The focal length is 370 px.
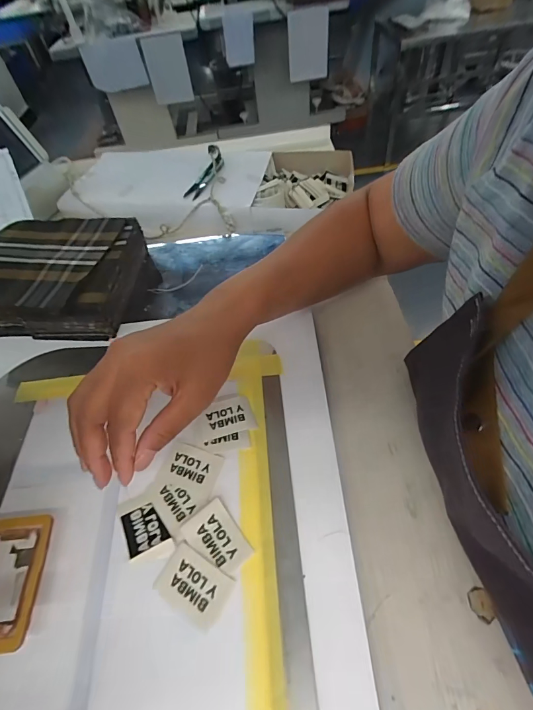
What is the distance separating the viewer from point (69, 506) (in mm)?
298

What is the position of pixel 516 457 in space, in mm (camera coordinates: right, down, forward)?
(135, 55, 199)

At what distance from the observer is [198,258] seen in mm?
475

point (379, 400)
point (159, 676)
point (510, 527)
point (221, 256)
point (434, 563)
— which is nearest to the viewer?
point (510, 527)

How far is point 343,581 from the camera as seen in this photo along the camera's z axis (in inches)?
10.01

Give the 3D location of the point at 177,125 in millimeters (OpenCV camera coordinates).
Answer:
(-588, -1520, 2441)

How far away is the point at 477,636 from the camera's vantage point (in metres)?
0.24

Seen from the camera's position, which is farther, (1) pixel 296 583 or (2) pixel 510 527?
(1) pixel 296 583

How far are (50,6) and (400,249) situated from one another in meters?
2.48

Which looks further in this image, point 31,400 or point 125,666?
point 31,400

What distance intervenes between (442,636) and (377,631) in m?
0.04

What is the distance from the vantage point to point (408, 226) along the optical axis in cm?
31.2

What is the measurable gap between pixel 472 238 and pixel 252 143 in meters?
0.53

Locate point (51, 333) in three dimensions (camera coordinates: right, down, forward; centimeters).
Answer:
(-23.5, -2.4, 40.4)

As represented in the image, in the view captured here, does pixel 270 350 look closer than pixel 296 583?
No

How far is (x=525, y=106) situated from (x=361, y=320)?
8.71 inches

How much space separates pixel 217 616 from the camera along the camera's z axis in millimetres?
242

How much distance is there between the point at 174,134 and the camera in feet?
7.96

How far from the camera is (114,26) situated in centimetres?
179.6

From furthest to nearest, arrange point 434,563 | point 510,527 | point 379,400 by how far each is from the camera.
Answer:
point 379,400 → point 434,563 → point 510,527

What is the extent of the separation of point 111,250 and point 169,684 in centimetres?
38.9

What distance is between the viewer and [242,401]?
337mm

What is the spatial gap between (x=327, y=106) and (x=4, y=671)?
9.657 feet
